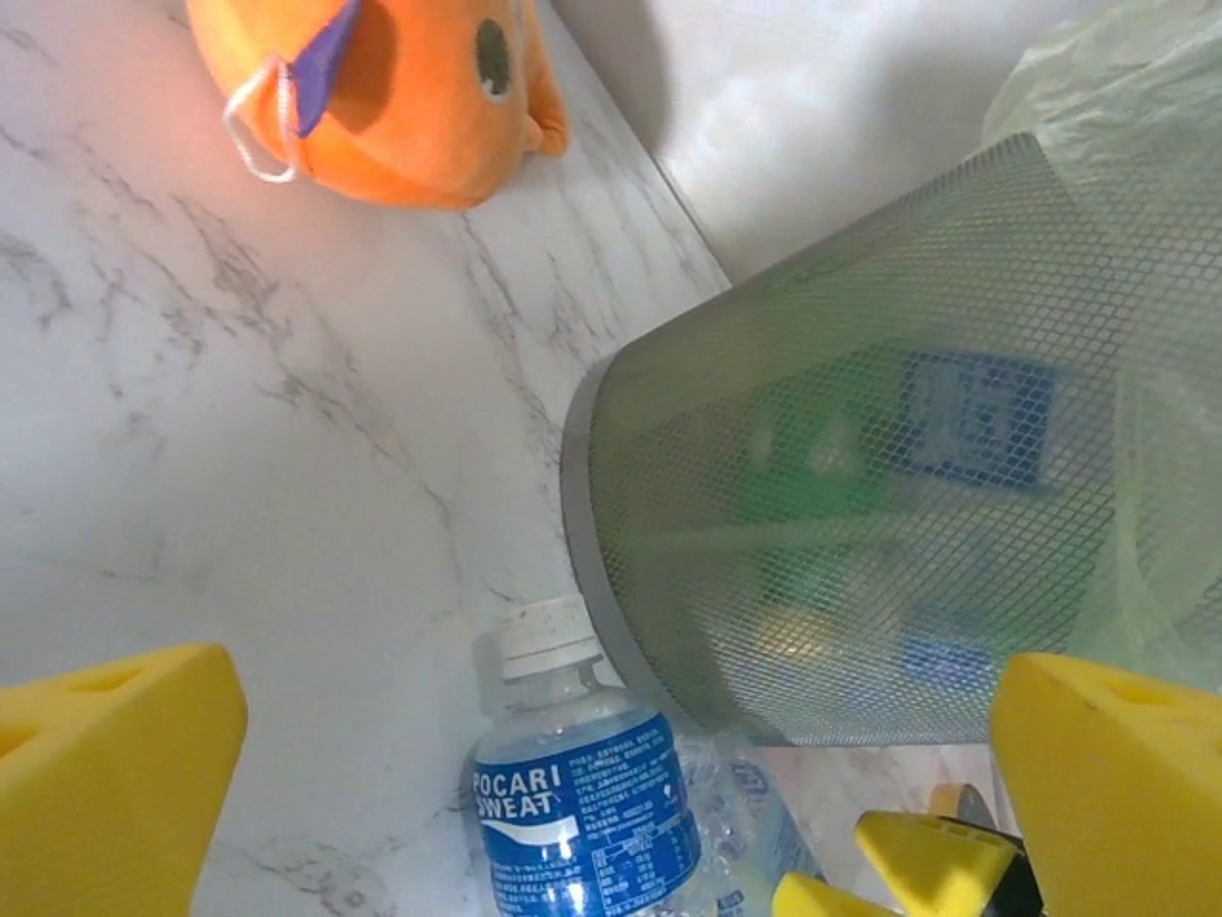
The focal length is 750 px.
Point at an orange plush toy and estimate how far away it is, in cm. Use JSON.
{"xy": [413, 104], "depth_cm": 20.9}
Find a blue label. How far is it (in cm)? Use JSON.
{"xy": [592, 835], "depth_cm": 20.5}
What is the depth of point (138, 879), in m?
0.08
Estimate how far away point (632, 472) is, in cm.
30.1
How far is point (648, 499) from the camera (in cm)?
29.3
